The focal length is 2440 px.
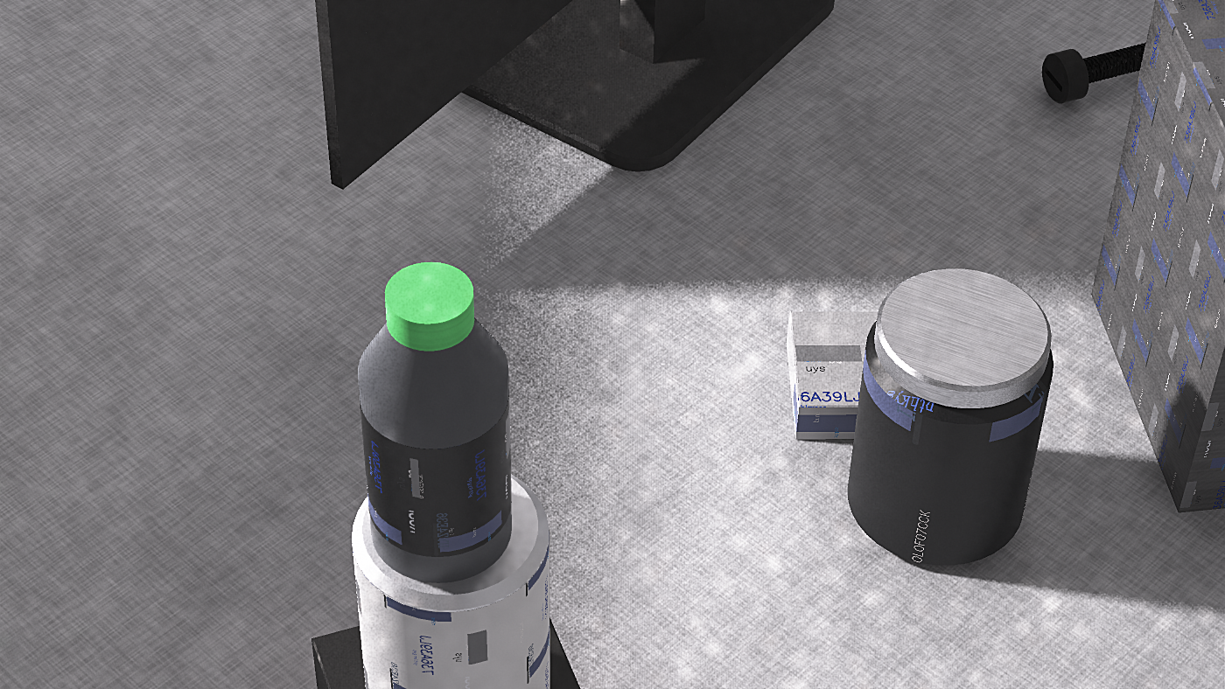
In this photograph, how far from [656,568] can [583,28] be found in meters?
0.418

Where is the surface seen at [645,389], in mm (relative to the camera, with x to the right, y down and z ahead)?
(17, 24, 1287)

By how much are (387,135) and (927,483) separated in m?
0.351

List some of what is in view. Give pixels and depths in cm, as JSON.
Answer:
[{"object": "bolt", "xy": [1079, 72], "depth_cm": 143.9}, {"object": "bottle", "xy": [436, 430], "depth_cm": 83.4}]

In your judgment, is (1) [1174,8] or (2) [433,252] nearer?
(1) [1174,8]

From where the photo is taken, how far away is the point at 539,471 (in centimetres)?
124.5

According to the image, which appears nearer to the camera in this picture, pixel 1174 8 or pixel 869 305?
pixel 1174 8

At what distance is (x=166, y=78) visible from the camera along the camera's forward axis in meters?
1.462

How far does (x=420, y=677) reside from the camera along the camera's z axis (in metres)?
0.920

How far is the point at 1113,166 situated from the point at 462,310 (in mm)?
698

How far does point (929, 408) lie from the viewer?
112.8cm

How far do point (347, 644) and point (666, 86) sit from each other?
0.538 m

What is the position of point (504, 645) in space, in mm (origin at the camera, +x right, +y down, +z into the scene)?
(-41, 113, 914)

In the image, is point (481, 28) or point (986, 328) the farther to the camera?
point (481, 28)

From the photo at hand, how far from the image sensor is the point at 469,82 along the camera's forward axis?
1345 millimetres

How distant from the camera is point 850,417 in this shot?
1252 mm

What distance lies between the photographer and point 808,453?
1257 mm

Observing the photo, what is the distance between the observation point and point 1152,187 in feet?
4.023
